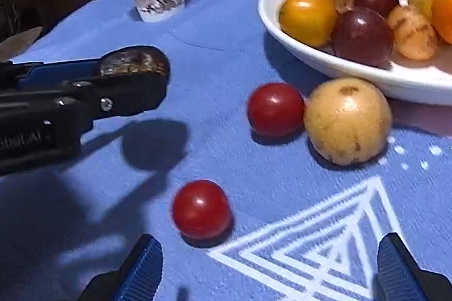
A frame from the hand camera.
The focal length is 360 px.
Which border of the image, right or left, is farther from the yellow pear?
Left

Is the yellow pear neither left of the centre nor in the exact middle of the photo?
Yes

